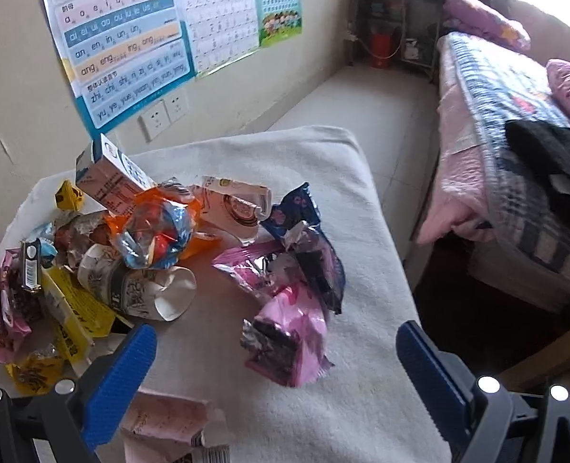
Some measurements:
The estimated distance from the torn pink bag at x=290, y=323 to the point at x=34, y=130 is 640 millimeters.
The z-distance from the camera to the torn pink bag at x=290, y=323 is 142 millimeters.
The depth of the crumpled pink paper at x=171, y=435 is 131 millimeters.
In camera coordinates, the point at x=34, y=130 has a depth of 414 millimeters.
